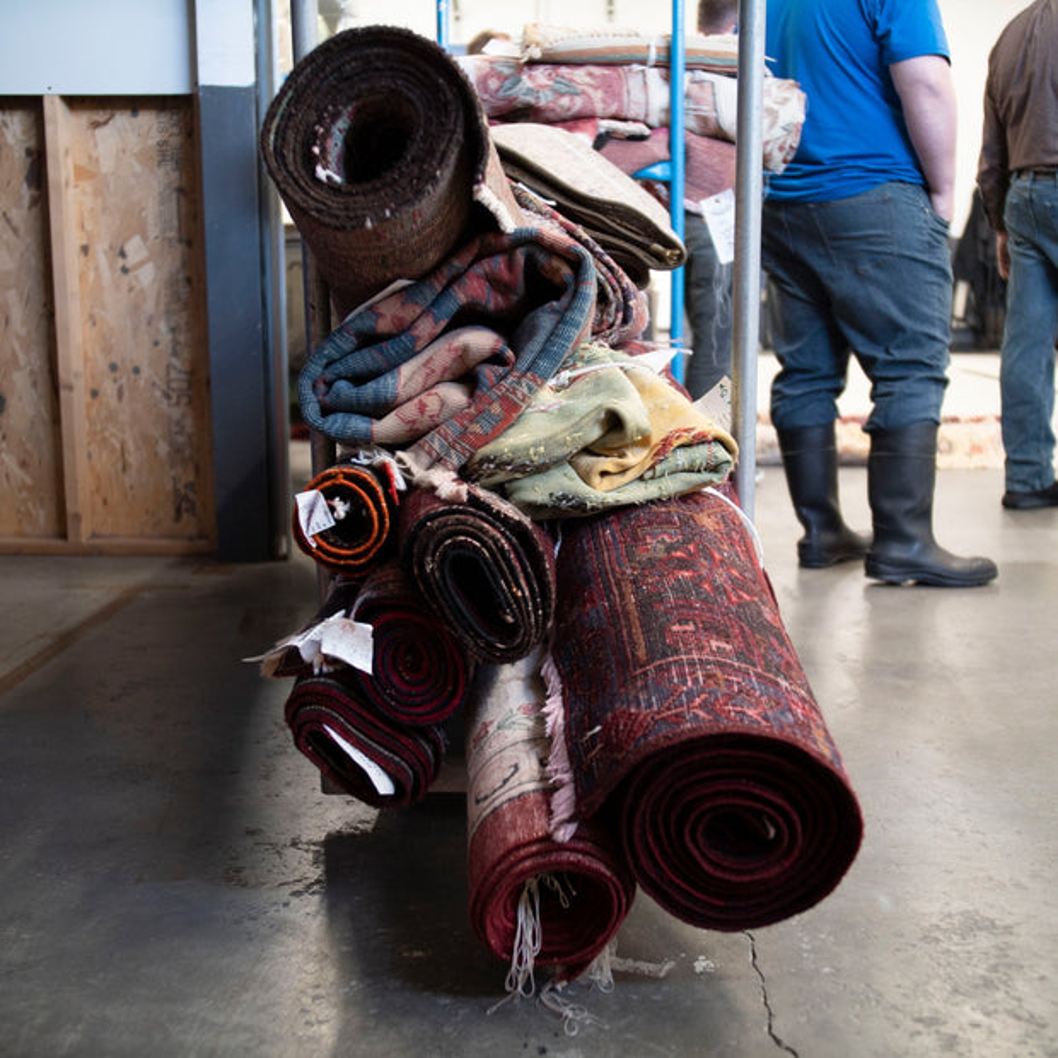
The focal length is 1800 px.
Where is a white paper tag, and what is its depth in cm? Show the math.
Location: (722, 224)
Edge pixels: (720, 191), (726, 263)
Size in pixels = √((726 - 720)² + (263 - 191)²) = 72 px
True size ≈ 14.4 cm
Distance from the camera = focal length · true size / size in pixels = 1800 · 14.4 / 72 = 360.0 cm
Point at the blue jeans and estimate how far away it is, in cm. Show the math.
Location: (859, 304)
Edge pixels: (859, 195), (867, 430)
Size in pixels = √((867 - 859)² + (430 - 195)²) = 235 px
True size ≈ 53.4 cm
Distance from the camera = focal length · true size / size in pixels = 1800 · 53.4 / 235 = 409.0 cm
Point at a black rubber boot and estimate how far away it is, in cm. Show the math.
Location: (912, 514)
Edge pixels: (888, 430), (934, 584)
Size in pixels = √((934 - 888)² + (584 - 430)²) = 161 px
True size ≈ 36.9 cm
Distance from the camera = focal length · true size / size in pixels = 1800 · 36.9 / 161 = 412.5 cm
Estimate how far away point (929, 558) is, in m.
4.153
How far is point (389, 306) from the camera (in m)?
2.645
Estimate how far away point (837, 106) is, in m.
4.034
